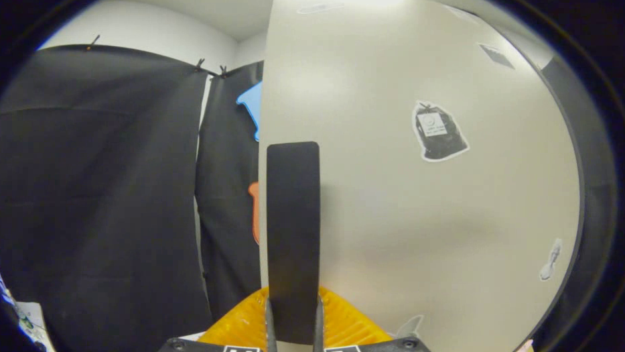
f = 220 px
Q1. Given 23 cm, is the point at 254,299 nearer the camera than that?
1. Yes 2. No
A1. 1. Yes

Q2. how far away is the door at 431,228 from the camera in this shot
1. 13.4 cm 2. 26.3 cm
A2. 1. 13.4 cm

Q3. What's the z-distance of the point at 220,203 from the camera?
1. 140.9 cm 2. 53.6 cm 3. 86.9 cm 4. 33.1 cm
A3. 3. 86.9 cm

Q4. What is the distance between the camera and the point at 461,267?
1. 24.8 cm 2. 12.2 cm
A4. 2. 12.2 cm

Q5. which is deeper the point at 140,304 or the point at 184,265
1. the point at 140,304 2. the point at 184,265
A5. 2. the point at 184,265

